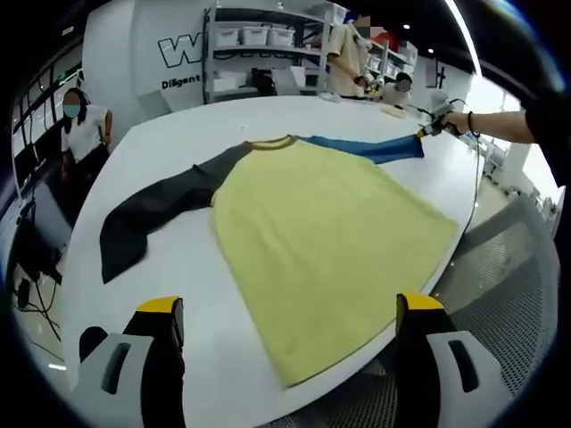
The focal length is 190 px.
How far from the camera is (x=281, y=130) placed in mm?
516

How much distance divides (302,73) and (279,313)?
107.16 inches

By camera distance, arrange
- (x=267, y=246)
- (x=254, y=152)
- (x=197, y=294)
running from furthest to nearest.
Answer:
1. (x=254, y=152)
2. (x=267, y=246)
3. (x=197, y=294)

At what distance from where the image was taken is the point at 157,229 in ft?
0.728

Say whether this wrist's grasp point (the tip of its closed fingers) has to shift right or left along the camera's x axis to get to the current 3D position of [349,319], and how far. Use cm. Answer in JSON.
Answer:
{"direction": "right", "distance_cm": 6.0}

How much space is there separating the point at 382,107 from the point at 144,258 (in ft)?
5.525

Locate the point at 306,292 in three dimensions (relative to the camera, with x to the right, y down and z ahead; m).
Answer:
(0.016, 0.079, 0.179)

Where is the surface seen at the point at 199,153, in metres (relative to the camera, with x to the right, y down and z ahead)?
(-0.210, -0.140, 0.388)

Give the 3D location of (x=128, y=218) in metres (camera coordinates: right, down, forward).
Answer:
(-0.246, 0.007, 0.211)

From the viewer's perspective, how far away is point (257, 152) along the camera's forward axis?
0.389m

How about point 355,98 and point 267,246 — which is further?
point 355,98

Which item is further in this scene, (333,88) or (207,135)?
(333,88)

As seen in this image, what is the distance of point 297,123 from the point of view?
582mm

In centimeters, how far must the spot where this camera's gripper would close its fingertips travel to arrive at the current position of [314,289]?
6.9

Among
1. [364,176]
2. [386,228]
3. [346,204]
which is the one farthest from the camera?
[364,176]

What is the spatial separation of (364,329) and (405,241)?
0.478 feet

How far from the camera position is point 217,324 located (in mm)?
147

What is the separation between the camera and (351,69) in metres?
1.093

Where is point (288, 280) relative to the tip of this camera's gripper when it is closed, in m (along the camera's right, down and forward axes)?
(0.001, 0.018, 0.064)

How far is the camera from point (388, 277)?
0.193 m

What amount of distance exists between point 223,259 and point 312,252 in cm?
10.3

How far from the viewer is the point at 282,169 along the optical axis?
0.344m

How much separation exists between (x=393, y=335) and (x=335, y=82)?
1630 mm

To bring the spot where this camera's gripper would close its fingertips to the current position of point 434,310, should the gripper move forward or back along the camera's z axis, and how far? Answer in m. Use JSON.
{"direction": "back", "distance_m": 0.055}

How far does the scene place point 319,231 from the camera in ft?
0.787

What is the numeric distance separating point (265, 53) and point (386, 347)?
10.302ft

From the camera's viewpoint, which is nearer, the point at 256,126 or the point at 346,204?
the point at 346,204
